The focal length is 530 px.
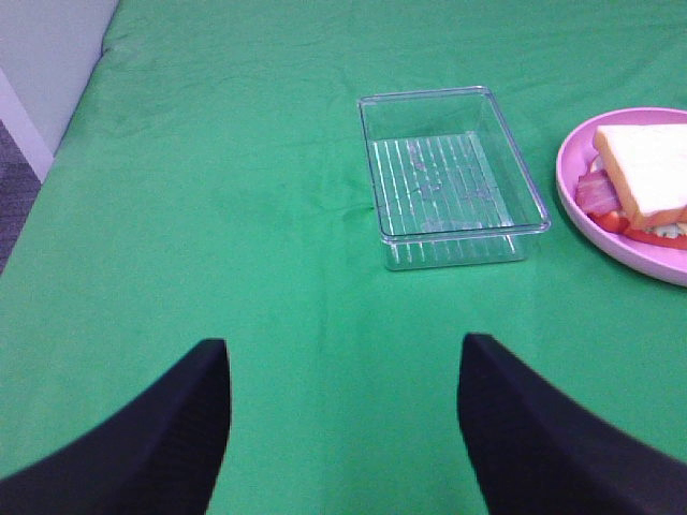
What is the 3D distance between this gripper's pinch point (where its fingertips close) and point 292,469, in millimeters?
258

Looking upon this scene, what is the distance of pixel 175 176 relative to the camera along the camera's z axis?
20.99 inches

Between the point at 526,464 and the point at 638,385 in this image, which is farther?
the point at 638,385

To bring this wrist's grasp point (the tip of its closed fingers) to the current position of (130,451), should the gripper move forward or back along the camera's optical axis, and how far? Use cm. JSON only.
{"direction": "back", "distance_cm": 4.7}

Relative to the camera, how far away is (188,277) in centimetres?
45.0

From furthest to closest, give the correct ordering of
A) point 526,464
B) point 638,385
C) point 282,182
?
point 282,182 → point 638,385 → point 526,464

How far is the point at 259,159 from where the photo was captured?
1.791 ft

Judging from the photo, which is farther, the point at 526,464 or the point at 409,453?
the point at 409,453

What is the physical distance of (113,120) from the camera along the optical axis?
59.6cm

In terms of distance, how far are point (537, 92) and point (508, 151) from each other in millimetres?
166

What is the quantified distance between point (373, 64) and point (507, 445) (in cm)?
61.3

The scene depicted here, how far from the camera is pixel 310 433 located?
36.0cm

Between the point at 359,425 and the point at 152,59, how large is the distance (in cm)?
53.3

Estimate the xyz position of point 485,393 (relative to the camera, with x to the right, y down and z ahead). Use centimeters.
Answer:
(2.8, 3.1, 10.2)

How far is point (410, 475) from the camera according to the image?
34.2cm

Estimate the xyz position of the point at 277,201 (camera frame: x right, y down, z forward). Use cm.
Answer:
(-6.1, -3.2, 50.6)

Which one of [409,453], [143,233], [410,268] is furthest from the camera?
[143,233]

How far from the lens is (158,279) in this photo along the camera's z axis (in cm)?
44.9

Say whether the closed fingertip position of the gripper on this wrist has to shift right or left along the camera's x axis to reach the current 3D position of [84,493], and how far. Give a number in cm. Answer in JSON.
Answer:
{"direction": "left", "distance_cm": 3.0}

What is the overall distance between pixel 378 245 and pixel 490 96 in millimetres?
195

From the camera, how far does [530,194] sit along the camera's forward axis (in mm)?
442

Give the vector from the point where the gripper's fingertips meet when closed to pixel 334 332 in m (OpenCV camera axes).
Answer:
(-0.005, 0.044, 0.290)

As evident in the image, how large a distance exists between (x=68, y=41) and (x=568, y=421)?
2.220ft

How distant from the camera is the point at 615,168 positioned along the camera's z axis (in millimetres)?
451

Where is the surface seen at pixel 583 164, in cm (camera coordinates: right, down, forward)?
(23.3, -6.7, 51.4)

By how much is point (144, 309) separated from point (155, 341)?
0.033m

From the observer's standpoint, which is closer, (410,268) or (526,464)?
(526,464)
